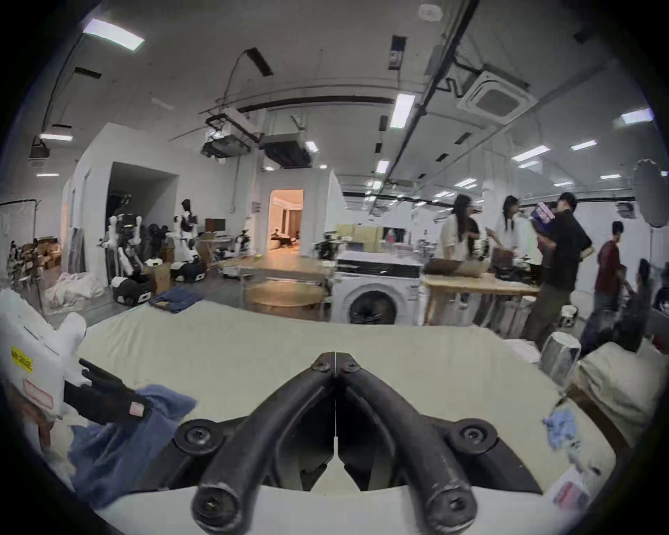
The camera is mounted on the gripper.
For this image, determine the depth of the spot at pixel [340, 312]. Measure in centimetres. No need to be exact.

135

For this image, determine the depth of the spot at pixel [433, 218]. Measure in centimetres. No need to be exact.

756

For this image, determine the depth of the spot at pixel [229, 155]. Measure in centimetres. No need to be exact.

496

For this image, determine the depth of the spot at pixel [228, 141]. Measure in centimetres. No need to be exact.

407

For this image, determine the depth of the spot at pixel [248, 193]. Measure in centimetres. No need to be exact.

541

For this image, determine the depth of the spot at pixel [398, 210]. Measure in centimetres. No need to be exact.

767

